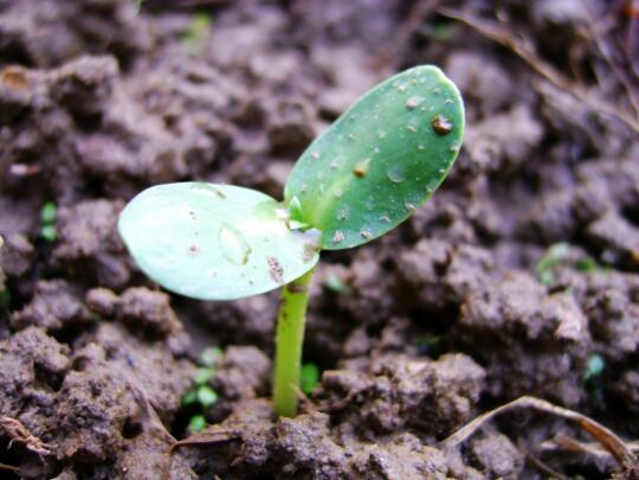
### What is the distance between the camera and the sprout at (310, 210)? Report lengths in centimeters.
13.3

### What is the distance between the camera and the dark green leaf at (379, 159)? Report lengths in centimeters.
13.2

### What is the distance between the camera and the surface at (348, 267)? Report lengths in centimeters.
17.4

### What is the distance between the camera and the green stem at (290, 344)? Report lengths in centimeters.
14.4

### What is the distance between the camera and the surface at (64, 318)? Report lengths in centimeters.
15.4

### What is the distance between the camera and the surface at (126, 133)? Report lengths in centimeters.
17.4

